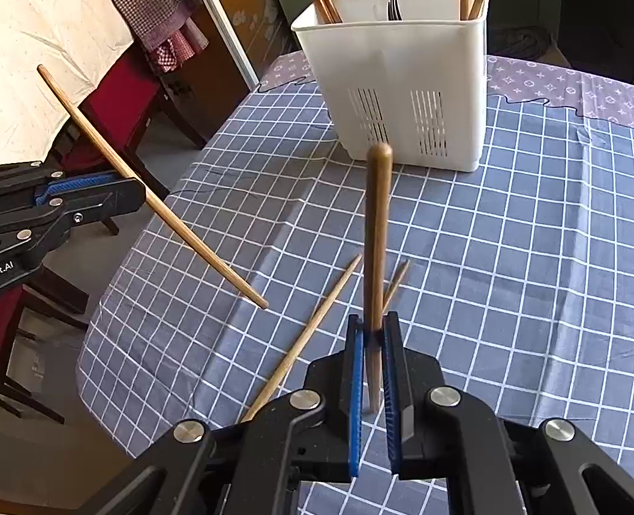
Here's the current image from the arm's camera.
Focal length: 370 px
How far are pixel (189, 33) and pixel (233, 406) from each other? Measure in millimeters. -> 1315 mm
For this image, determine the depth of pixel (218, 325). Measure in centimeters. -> 32.2 cm
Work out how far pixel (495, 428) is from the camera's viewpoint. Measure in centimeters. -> 6.3 cm
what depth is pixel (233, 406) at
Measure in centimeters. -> 28.0 cm
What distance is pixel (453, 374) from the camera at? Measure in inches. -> 9.3 in
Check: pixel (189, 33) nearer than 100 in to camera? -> yes
